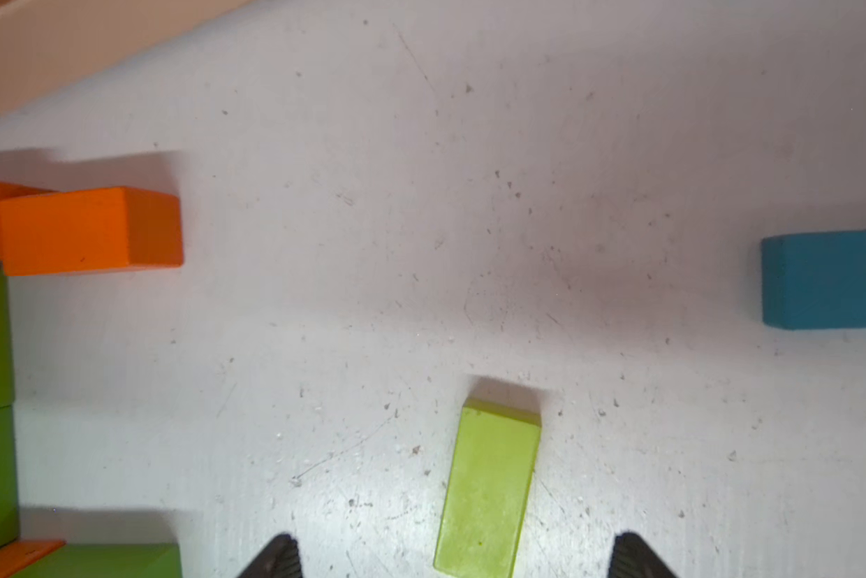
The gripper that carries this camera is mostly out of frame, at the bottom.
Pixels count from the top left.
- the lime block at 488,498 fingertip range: 8 cm
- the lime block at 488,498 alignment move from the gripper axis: right: 1 cm; down: 5 cm
